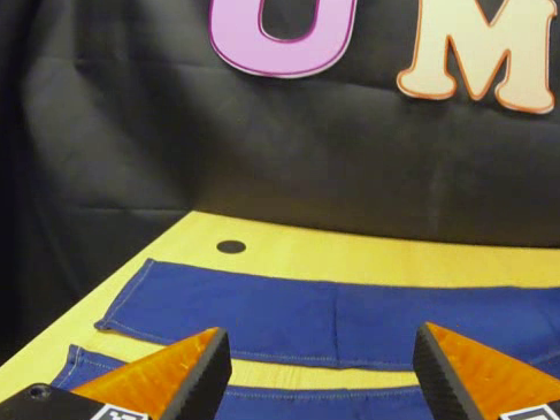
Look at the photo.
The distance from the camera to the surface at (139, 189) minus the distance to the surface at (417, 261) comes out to 10 cm.
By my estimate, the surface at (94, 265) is 77 cm from the camera.
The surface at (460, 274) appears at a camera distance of 56 cm.
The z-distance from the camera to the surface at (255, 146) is 67 cm.
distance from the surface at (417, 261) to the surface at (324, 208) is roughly 21 cm
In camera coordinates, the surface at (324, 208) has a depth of 70 cm.
